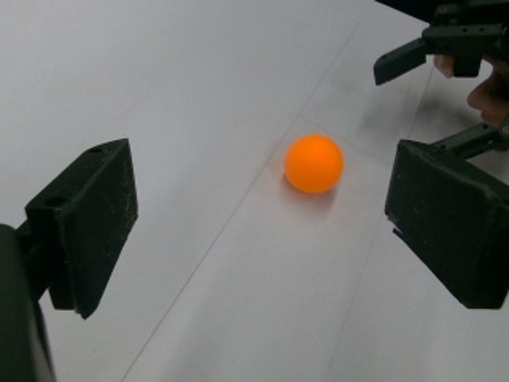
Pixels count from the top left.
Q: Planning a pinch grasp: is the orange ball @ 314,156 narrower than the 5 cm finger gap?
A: Yes
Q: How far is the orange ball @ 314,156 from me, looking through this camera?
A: 22.1 cm
